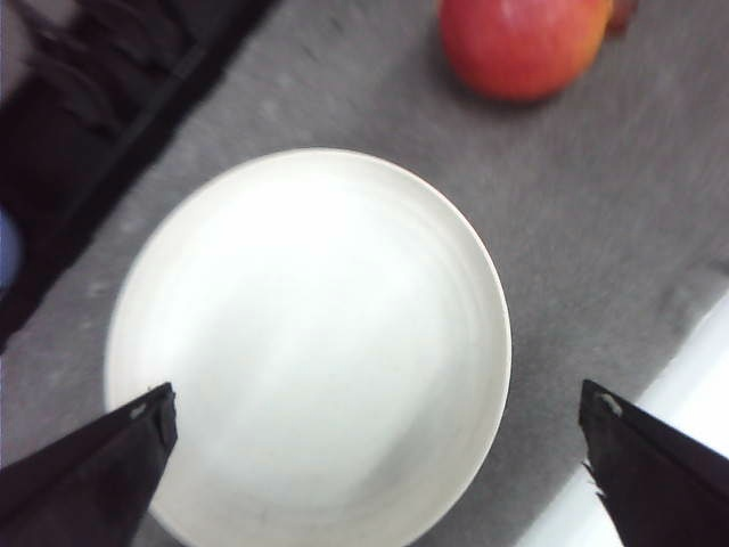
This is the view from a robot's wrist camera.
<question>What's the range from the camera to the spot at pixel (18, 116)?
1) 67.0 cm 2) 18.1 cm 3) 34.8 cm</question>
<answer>3) 34.8 cm</answer>
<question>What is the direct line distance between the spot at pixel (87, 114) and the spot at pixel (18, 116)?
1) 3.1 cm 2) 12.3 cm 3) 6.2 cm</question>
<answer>3) 6.2 cm</answer>
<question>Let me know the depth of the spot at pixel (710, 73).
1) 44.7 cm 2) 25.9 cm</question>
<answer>2) 25.9 cm</answer>
